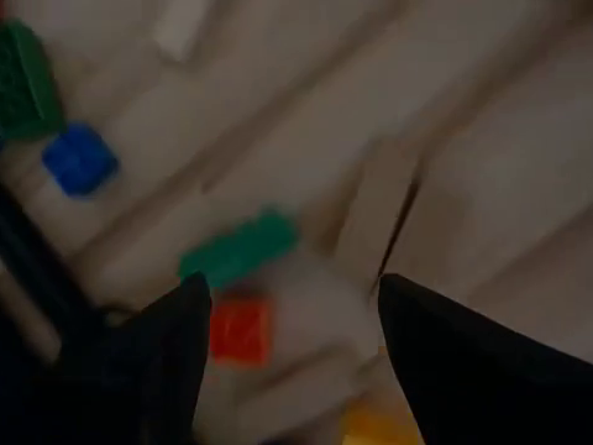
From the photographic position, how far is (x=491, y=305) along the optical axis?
221mm

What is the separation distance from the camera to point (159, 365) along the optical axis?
0.065m

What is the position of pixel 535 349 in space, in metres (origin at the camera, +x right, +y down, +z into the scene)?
(0.039, 0.021, 0.069)

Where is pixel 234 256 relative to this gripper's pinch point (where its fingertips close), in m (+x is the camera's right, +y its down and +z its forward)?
(-0.032, -0.003, 0.091)

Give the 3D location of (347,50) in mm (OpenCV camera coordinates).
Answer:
(28, -94, 222)

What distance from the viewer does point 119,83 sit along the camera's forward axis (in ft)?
0.775

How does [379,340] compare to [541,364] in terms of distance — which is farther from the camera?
[379,340]

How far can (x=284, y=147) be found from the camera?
228 millimetres

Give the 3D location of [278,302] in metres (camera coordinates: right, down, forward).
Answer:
(-0.011, 0.046, 0.232)

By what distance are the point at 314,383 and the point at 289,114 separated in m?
0.152

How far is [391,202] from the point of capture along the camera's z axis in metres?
0.209

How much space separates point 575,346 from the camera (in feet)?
0.717

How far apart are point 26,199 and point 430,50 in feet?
0.853

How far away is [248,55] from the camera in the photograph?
0.746 feet

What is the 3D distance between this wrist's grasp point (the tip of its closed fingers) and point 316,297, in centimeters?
12.2

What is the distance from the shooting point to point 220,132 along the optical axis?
231 mm

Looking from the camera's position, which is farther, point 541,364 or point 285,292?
point 285,292

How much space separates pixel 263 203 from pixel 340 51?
3.69 inches

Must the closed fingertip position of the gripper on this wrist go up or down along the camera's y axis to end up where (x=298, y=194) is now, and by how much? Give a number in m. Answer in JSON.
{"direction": "up", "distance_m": 0.036}

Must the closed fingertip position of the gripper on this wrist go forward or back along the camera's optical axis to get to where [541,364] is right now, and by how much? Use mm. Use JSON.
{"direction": "back", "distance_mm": 47}

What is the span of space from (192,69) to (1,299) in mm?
197

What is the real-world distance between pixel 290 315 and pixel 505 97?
0.163 metres

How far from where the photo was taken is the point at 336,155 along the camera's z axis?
22.5cm

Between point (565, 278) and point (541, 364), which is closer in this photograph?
point (541, 364)

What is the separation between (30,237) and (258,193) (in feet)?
0.484
